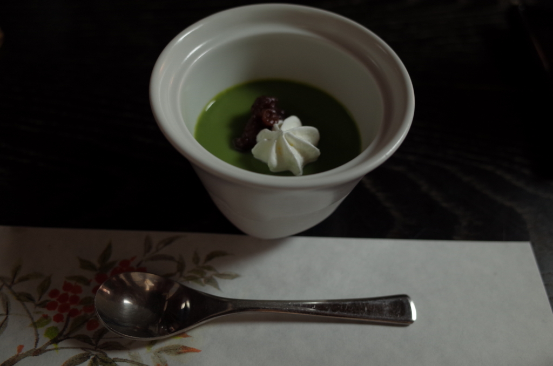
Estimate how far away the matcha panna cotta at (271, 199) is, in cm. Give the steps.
Edges: (214, 202), (381, 38)
True size ≈ 10.2 cm
Size in pixels = √((381 - 214)² + (202 - 38)²) = 234 px
Focal length ≈ 430 px
Depth = focal length · true size / size in pixels = 430 · 10.2 / 234 = 18.7 cm
